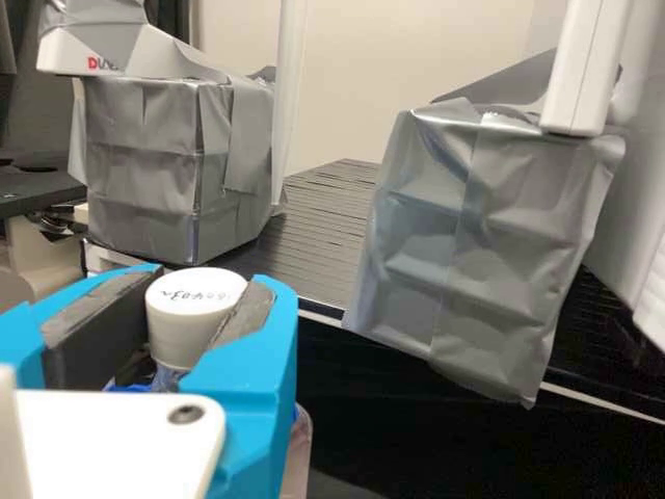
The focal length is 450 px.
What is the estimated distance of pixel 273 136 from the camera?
211mm

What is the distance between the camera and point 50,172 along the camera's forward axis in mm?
411

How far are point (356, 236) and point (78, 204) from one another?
0.222m

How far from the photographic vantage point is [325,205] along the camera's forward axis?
48.0 centimetres

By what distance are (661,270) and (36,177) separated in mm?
429

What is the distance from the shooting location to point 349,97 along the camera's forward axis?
97.9 cm

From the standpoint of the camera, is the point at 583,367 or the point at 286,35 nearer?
the point at 286,35

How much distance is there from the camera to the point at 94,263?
333mm

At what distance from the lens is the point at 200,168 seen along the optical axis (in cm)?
27.1

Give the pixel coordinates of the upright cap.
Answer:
(194, 297)

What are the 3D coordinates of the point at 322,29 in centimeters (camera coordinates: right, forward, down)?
(-2.1, 96.7, -46.8)

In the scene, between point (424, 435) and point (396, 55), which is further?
point (396, 55)

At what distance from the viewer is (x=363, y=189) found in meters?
0.576

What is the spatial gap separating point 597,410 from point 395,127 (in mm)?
167

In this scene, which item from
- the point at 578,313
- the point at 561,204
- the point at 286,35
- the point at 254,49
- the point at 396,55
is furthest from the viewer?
the point at 254,49

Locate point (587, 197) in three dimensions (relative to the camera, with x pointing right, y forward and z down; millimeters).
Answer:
(93, 168, -20)

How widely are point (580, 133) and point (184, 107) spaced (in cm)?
20.2

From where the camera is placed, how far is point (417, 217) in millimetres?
197
